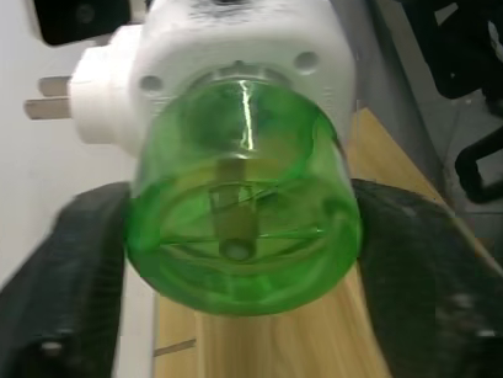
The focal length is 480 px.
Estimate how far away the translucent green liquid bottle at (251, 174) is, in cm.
9.6
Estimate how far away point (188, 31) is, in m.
0.108
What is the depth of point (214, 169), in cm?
8.5
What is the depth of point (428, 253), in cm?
6.9
